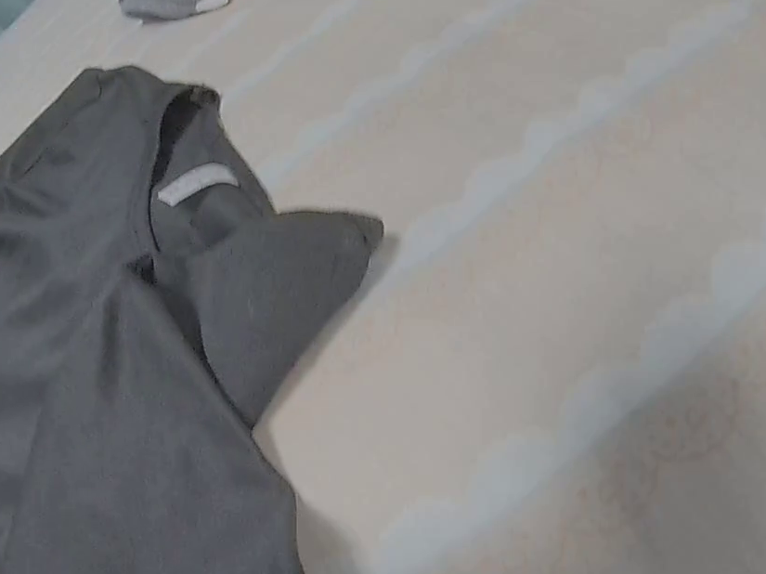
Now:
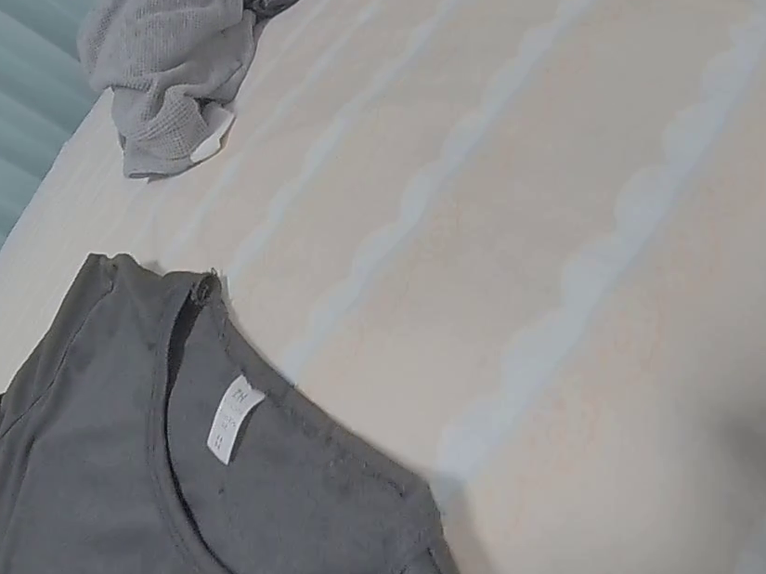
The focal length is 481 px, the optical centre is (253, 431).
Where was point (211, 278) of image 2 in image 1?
[209, 91]
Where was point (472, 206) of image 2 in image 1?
[461, 74]
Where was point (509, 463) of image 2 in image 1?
[463, 248]
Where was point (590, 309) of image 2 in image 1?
[545, 154]
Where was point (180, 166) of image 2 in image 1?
[183, 12]
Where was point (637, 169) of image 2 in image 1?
[602, 73]
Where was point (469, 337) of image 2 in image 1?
[441, 160]
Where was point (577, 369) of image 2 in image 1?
[527, 190]
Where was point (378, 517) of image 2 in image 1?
[342, 283]
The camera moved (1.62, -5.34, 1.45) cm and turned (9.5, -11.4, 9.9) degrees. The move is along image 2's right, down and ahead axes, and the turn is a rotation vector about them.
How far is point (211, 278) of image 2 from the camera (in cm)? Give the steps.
In image 1: (209, 91)
Lens distortion: too large to triangulate
Depth by eye ≈ 23.4 cm
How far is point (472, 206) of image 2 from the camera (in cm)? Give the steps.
In image 1: (461, 74)
Lens distortion: too large to triangulate
Depth by eye ≈ 14.4 cm
